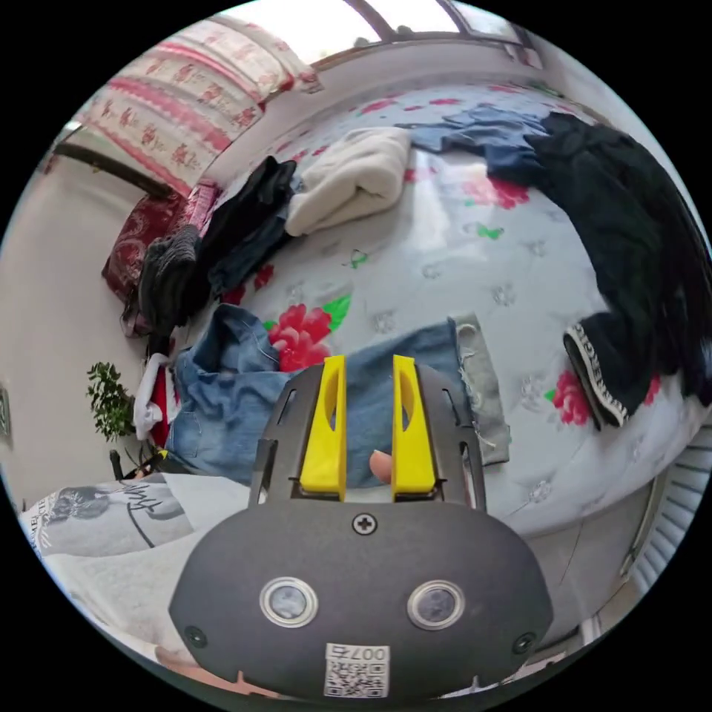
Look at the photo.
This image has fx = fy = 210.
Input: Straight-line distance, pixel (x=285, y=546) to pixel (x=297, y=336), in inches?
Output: ~15.1 in
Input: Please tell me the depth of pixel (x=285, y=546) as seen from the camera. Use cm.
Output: ~3.9 cm
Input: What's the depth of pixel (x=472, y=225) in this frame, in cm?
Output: ~28.1 cm
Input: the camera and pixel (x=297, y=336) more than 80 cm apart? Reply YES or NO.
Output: NO
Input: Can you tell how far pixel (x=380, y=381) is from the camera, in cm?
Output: ~29.5 cm
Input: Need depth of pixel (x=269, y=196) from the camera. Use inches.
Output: ~14.1 in
